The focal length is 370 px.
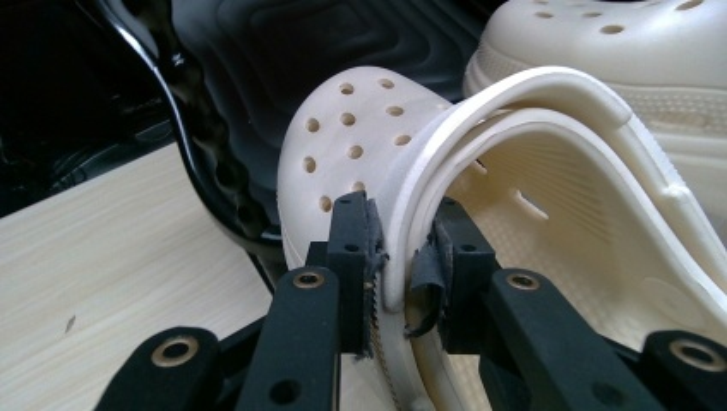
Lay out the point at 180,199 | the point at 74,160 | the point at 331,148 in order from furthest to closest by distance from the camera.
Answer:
the point at 74,160, the point at 180,199, the point at 331,148

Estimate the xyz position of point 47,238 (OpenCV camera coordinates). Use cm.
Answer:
(-34.3, 3.6, 40.0)

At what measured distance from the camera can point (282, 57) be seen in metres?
0.283

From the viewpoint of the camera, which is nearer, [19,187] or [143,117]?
[19,187]

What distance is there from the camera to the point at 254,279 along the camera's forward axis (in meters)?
0.328

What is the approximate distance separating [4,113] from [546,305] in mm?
2124

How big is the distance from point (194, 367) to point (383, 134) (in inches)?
4.17

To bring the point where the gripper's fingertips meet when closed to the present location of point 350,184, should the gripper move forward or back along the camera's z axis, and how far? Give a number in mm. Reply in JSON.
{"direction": "forward", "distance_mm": 20}

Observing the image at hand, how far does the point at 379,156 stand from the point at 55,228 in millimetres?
449

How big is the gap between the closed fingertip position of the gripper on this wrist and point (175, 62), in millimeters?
110

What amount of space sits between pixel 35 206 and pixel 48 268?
0.415ft

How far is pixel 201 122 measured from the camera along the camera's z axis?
165mm

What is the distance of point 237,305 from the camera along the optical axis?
31.1 cm

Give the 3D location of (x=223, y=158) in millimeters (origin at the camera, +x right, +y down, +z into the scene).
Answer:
(-68, -23, 181)

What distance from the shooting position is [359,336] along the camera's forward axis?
0.078 meters

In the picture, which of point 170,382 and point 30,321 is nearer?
point 170,382

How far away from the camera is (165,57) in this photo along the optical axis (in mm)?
143

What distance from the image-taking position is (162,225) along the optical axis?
393 millimetres

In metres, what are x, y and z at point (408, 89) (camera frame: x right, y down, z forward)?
(0.021, -0.053, 0.169)

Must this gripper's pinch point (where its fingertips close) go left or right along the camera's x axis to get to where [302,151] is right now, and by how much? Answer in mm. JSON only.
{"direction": "left", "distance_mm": 36}

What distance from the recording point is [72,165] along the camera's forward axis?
1.629 m

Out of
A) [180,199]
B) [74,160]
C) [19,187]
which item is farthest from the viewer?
[74,160]

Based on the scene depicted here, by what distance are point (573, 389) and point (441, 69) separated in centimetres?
27.8

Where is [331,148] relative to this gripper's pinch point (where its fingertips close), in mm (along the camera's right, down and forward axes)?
(-23, -32, 42)

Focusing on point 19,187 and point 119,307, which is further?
point 19,187

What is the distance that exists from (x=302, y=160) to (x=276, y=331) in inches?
4.39

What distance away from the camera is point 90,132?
1.621 metres
